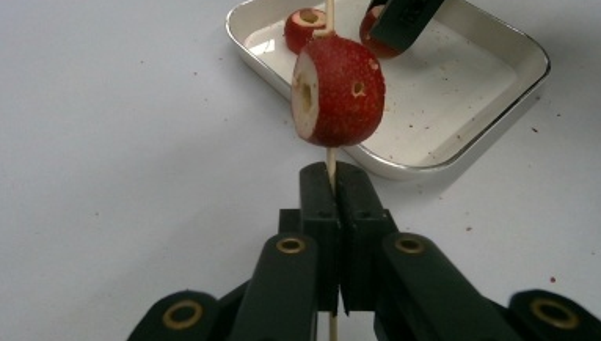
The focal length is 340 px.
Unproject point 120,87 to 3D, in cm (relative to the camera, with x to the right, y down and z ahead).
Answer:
(-9.7, -4.5, 18.1)

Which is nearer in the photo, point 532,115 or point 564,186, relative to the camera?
point 564,186

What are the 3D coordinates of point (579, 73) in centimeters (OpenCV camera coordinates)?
(18.5, -6.5, 22.7)

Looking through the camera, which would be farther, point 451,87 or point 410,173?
point 451,87

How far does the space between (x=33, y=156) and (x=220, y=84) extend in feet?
0.312

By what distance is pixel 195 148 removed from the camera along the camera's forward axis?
16.3 centimetres

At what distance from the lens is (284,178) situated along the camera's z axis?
158 mm

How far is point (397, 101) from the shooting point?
190mm

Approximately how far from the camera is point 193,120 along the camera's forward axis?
17.2cm

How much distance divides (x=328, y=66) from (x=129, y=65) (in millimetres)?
160

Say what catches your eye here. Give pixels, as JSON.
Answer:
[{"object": "thin wooden skewer", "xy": [331, 165]}]

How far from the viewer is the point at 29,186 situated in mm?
144

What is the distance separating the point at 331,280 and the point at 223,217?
7.9 cm

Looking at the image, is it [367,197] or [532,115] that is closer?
[367,197]

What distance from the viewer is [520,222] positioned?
6.15 inches

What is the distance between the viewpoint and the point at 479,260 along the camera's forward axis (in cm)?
14.3

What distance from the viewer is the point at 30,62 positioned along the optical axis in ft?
0.611

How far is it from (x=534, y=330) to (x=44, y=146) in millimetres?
189
